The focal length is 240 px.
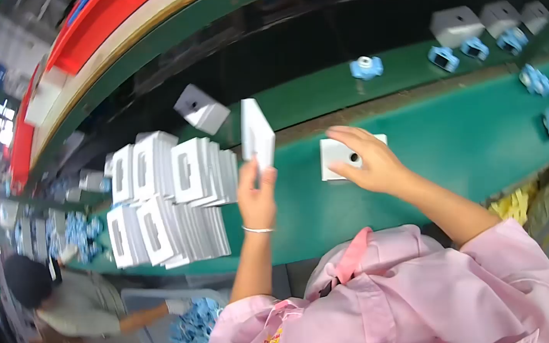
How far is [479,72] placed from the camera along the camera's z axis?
0.47 m

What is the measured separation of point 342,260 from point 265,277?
0.14 metres

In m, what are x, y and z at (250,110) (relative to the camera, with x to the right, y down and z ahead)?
(-0.038, -0.093, 0.357)

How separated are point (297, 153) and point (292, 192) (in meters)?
0.11

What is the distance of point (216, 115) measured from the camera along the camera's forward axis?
684 millimetres

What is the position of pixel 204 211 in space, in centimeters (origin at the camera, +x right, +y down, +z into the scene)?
(-19.3, 11.0, 62.5)

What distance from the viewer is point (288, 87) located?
67.7 centimetres

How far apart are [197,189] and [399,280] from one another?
44.0cm

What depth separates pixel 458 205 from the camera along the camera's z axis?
0.866 ft

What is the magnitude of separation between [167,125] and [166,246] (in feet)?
2.71

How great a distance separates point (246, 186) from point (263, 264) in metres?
0.14

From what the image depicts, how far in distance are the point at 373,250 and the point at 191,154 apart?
1.437ft

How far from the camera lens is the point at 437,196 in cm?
27.3

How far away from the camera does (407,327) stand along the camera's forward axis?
0.524 feet

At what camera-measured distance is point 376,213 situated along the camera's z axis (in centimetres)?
54.5

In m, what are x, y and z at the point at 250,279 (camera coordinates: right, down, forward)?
(-0.047, 0.182, 0.371)

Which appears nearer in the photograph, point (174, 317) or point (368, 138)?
point (368, 138)

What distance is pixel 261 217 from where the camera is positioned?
375mm

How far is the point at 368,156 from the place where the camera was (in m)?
0.30
